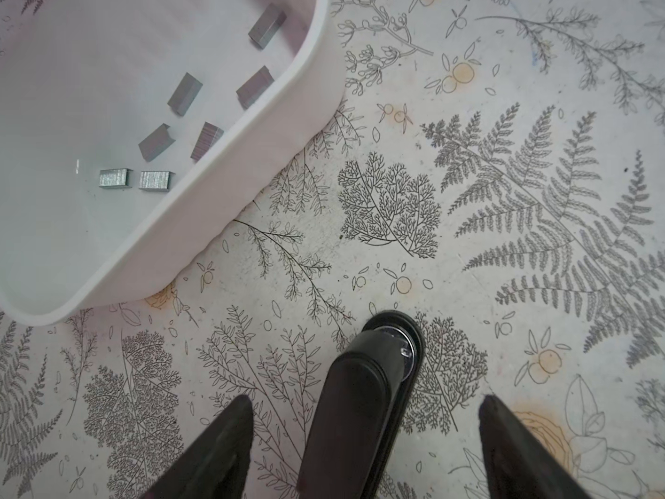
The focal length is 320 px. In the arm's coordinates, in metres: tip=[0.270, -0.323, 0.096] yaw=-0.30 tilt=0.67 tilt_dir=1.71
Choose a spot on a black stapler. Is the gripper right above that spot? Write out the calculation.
Black stapler: at (373, 359)
Where the gripper would land: (390, 381)
Offset right in the image ~ -0.006 m
Offset up in the image ~ 0.007 m
Image right, in the arm's axes = (cos(yaw), sin(yaw)) = (cos(-0.30), sin(-0.30)) = (0.955, -0.296)
Image up, in the arm's axes = (-sin(yaw), cos(yaw)) = (0.296, 0.955)
Move = offset right * image right + offset up * image up = -0.006 * (0.955, -0.296) + 0.007 * (0.296, 0.955) = (-0.004, 0.008) m
Goal = tip + move = (0.270, -0.323) + (-0.004, 0.008) = (0.266, -0.315) m
Distance to move = sqrt((-0.004)**2 + 0.008**2) = 0.009 m
Lined up (within 0.02 m)? 0.009 < 0.02, so yes
